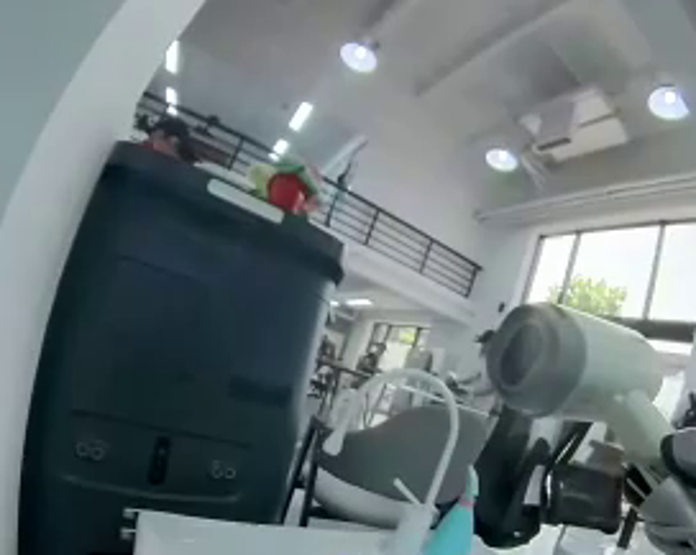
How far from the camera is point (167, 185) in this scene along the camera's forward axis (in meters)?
0.629

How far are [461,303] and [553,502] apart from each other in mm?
6223

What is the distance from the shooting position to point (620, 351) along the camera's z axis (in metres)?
0.203

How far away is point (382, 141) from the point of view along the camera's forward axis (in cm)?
664.6

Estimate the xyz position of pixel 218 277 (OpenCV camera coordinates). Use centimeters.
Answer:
(-22.6, -0.4, 69.4)

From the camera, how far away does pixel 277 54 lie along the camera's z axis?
5.668 meters

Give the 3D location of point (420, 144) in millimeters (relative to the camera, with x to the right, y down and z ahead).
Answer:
(1211, -2385, 6852)

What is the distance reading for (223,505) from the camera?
2.152ft

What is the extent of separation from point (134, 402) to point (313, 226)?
0.434 meters

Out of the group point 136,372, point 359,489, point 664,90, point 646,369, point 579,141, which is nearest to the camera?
point 646,369

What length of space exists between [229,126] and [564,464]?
6.264 metres

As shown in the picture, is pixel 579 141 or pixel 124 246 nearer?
pixel 124 246

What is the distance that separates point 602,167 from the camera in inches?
210.77

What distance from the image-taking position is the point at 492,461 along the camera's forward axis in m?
1.230

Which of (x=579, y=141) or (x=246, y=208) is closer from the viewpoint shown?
(x=246, y=208)

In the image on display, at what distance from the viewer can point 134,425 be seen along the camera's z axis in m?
0.605

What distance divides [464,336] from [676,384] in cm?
396.5

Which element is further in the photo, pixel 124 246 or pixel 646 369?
pixel 124 246

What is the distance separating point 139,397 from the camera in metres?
0.614

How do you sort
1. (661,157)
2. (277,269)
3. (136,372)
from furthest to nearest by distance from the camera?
1. (661,157)
2. (277,269)
3. (136,372)

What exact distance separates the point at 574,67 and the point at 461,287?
4.358 meters

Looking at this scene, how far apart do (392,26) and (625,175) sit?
395.7 centimetres

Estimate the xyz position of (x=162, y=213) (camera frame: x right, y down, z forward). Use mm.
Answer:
(-311, -114, 661)
